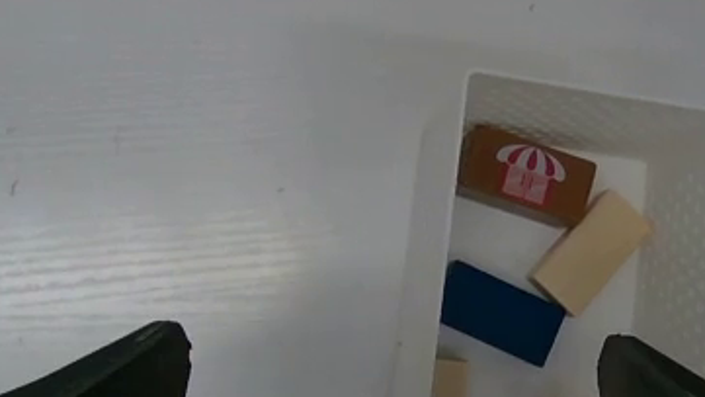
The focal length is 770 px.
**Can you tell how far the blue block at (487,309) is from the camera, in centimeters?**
Estimated at 36.5 cm.

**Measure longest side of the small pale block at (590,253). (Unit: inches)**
It's 2.4 in long.

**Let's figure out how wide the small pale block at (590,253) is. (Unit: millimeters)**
I'd put it at 30 mm.

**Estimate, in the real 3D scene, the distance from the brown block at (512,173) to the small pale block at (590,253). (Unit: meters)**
About 0.056 m apart.

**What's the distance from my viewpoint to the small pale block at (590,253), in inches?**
Roughly 14.5 in.

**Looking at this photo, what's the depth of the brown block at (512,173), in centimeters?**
Somewhere near 35.4 cm.

